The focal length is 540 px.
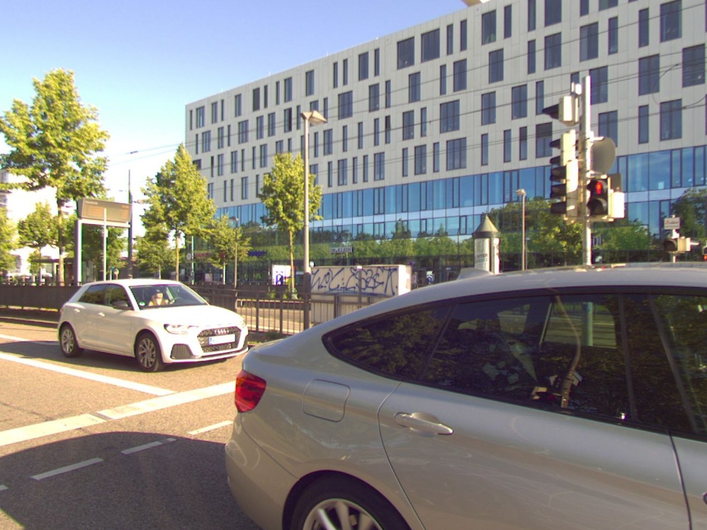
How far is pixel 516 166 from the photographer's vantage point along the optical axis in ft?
150

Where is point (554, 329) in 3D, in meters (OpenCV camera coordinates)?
(1.01, 0.32, 2.74)

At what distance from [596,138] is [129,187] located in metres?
33.7

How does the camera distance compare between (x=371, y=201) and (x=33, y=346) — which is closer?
(x=33, y=346)

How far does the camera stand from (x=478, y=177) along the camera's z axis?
1870 inches

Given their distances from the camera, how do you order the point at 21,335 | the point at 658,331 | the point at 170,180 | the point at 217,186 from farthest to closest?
1. the point at 217,186
2. the point at 170,180
3. the point at 21,335
4. the point at 658,331

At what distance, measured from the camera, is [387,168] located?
53448 millimetres

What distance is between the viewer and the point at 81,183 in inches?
688

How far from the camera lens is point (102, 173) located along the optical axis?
17878mm

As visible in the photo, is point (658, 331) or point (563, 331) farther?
point (563, 331)

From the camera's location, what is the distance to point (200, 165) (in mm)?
71764

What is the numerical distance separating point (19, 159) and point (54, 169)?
4.25 ft

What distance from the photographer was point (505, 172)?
1818 inches

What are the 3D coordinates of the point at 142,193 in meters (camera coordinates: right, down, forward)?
(-13.03, -4.30, 32.70)

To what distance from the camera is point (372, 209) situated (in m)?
54.5

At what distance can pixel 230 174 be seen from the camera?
68.3 m

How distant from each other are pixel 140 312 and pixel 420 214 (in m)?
44.0

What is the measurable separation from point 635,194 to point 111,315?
40398mm

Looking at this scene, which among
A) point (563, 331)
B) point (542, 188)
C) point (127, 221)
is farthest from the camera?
point (542, 188)

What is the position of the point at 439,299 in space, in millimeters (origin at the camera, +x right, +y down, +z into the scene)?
(383, 149, 2410)

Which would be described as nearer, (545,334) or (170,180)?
(545,334)

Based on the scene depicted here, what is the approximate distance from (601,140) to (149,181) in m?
29.5

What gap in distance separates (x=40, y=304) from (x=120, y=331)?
1103cm
